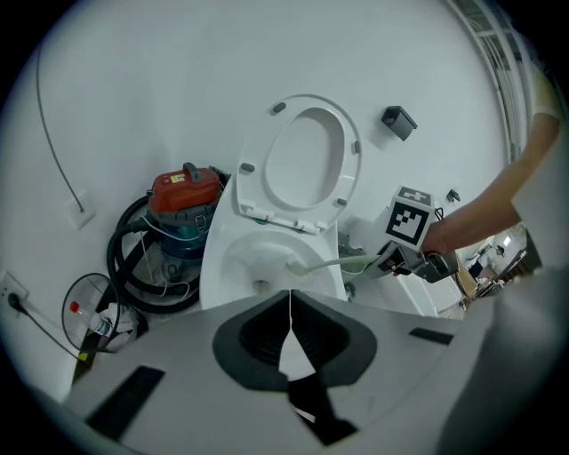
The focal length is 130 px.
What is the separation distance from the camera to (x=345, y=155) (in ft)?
1.225

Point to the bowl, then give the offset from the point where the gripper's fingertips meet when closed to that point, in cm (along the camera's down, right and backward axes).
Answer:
[252, 259], offset (6.5, -13.1, -34.3)

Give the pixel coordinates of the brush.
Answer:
(334,264)

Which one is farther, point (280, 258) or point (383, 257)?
point (280, 258)

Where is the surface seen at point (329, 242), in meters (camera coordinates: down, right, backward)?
(0.063, 0.154, -0.485)

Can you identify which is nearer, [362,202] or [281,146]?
[281,146]

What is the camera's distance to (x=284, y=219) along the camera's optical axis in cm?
45.3

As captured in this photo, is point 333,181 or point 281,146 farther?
point 333,181

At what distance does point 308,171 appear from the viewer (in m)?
0.412

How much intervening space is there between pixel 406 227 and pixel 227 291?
1.302ft

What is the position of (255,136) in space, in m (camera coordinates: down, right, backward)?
(-0.237, -0.086, -0.314)

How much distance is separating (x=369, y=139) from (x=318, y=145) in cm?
50.7

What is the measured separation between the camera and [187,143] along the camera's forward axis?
1.896 feet

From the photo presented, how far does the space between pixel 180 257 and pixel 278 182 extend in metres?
0.541

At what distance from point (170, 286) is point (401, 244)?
0.791 meters

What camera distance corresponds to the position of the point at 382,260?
0.213 metres

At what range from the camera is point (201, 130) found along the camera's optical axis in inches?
21.69

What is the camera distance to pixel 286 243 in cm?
47.8

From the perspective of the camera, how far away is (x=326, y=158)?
15.82 inches
